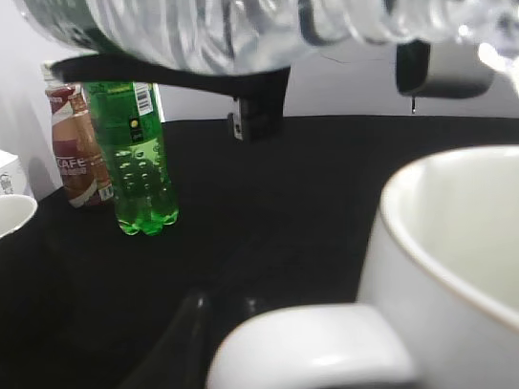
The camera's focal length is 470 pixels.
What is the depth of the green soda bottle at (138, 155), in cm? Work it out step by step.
True size ≈ 4.8 cm
Opposite edges: (105, 161), (163, 151)
Size in the image = √((163 − 105)² + (161 − 151)²) = 59 px
Depth = focal length × true size / size in the image = 470 × 4.8 / 59 = 38.2 cm
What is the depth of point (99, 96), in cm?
35.4
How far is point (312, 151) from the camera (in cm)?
52.3
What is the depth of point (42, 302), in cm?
30.3
